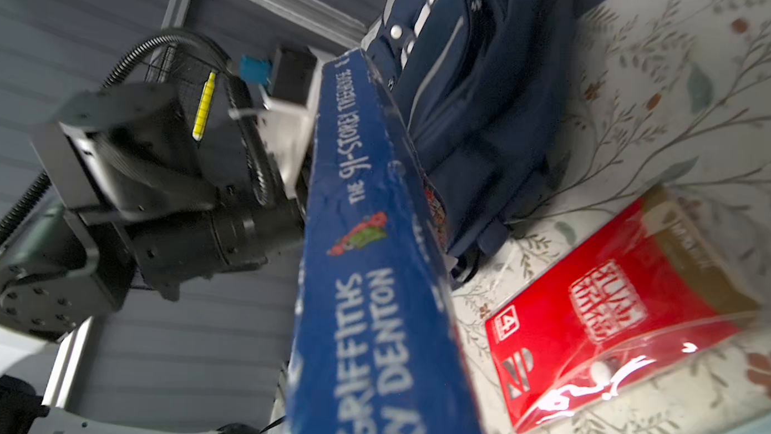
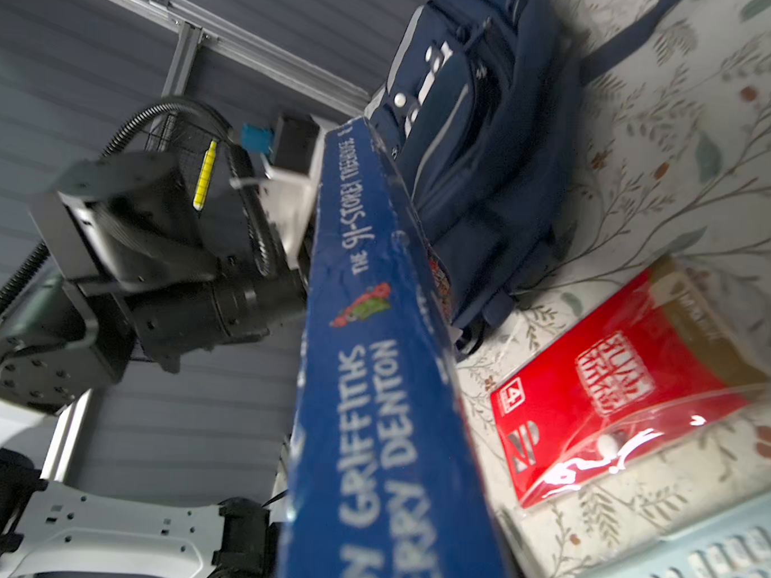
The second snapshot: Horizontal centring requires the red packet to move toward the left.
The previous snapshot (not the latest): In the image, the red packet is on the right.
